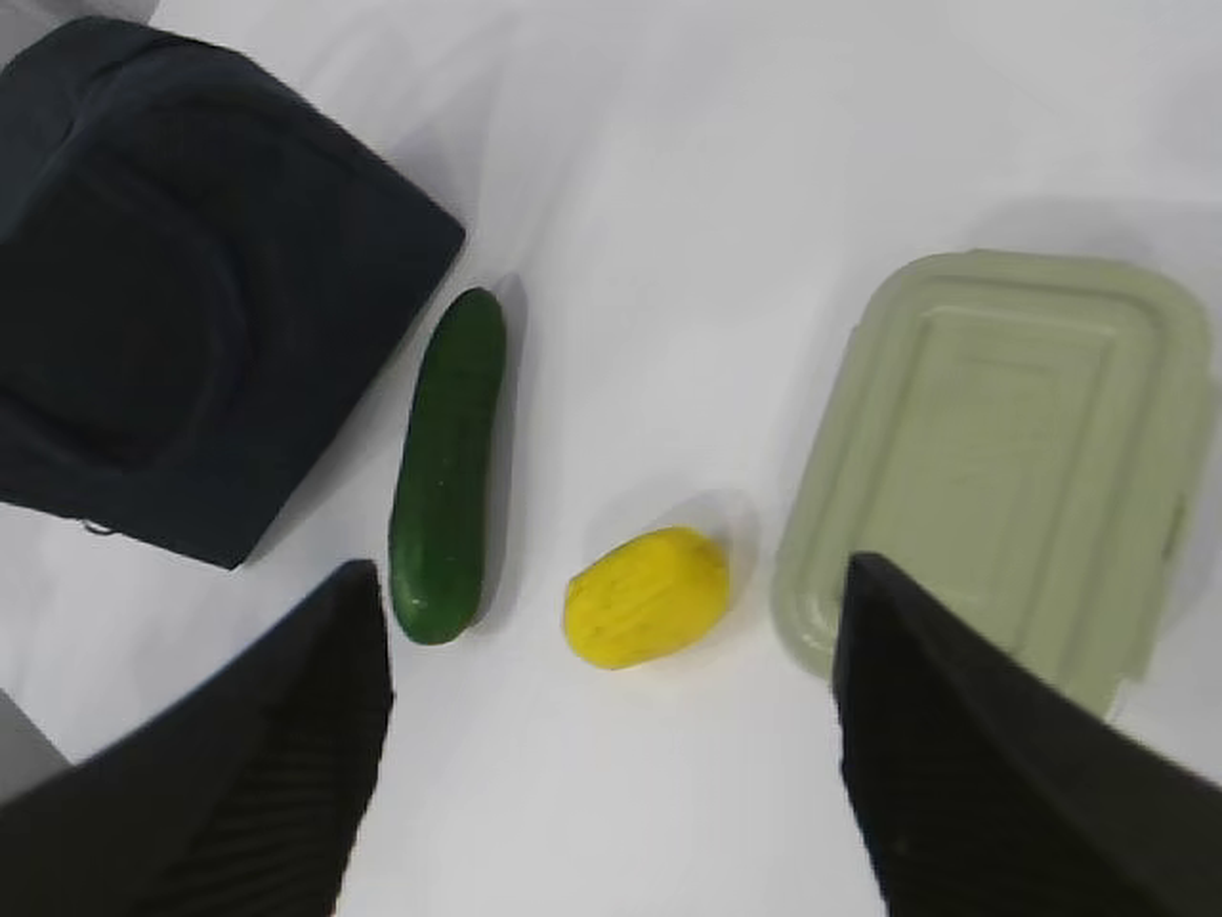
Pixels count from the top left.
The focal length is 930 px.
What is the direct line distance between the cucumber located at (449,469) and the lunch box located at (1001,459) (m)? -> 0.249 m
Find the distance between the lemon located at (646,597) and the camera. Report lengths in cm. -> 34.4 cm
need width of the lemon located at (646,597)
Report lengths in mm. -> 45 mm
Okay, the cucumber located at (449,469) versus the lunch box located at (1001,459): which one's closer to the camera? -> the lunch box
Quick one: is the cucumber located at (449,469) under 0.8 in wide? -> no
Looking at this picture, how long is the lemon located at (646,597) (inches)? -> 2.6 in
